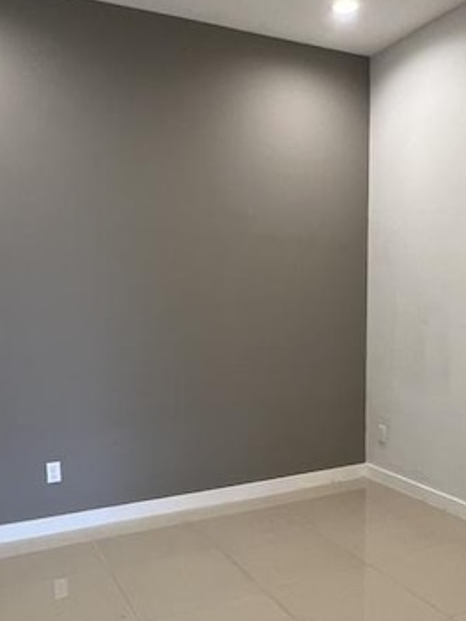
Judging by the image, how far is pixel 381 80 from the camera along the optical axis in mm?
4076

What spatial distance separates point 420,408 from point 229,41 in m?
2.57

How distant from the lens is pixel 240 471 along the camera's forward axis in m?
3.82

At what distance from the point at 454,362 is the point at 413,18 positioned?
2.03m

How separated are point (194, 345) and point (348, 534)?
1468 millimetres

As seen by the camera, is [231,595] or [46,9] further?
[46,9]

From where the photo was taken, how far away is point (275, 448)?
3917mm

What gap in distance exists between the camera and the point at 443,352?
3541mm

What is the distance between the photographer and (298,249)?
3.99m

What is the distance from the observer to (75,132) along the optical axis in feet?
11.4

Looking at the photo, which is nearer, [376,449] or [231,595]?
[231,595]

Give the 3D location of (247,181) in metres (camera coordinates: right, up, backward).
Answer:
(0.11, 0.77, -3.85)

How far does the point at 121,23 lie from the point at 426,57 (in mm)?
1788

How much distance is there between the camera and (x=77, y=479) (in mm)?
3433

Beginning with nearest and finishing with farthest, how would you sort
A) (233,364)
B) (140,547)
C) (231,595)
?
(231,595) → (140,547) → (233,364)

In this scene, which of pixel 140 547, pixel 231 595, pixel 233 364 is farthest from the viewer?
pixel 233 364

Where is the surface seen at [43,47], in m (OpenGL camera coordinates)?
(-0.99, 1.36, -3.42)

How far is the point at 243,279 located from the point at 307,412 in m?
1.02

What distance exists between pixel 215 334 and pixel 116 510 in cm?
123

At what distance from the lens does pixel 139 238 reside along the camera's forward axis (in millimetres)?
3580

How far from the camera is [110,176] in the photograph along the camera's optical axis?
3530 millimetres

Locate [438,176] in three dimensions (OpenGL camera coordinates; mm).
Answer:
(1254, 779, -3596)

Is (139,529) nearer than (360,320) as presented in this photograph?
Yes
